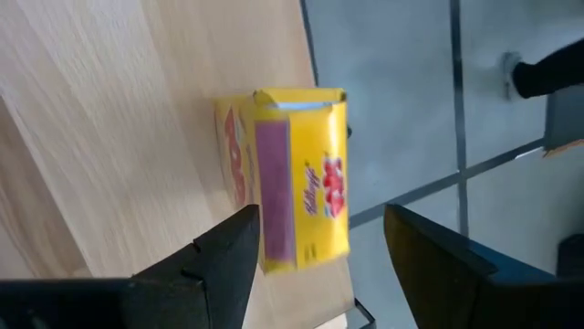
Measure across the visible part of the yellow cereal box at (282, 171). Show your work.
Real span ≈ 7.0 cm
Edges: (279, 89), (286, 270)
Apparent span = √((286 - 279)² + (270 - 89)²) = 181 px
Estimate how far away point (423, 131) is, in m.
1.566
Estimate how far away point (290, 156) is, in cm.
10.7
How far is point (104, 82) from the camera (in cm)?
18.6
